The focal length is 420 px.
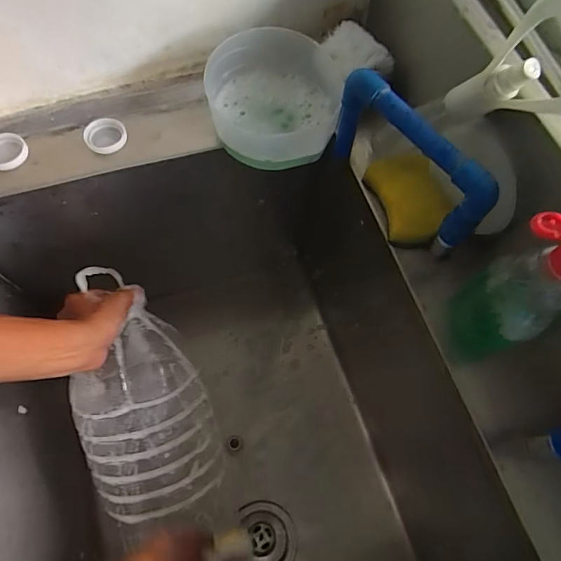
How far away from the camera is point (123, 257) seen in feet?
2.17

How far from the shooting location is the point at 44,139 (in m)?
0.49

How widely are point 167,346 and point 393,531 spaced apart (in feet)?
1.62

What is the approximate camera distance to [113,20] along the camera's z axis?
17.37 inches

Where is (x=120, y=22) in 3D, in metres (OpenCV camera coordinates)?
(-0.169, -0.272, 0.447)

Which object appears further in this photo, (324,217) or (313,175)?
(324,217)

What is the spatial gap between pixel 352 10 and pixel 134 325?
0.49 m

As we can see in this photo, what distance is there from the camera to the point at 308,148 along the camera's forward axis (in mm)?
466

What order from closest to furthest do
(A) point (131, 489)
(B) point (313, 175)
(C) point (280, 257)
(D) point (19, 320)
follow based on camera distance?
(D) point (19, 320) → (A) point (131, 489) → (B) point (313, 175) → (C) point (280, 257)

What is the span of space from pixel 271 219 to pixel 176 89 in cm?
27.5

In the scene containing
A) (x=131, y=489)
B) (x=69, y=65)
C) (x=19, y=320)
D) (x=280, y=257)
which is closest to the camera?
(x=19, y=320)

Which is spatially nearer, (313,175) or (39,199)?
(39,199)

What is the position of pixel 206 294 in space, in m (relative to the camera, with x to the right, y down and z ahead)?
(-0.144, 0.028, 0.823)

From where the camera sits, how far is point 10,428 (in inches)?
19.93

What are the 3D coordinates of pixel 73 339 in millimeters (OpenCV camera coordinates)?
(-213, 61, 435)

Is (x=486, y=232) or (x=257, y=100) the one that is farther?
(x=257, y=100)

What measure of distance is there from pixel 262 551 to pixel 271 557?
18mm

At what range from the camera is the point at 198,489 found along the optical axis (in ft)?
1.74

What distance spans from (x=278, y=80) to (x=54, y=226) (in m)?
0.33

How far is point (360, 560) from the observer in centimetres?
67.0

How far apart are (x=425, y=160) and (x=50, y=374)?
0.45 meters

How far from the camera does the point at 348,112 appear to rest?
17.00 inches

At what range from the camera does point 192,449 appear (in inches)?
20.77
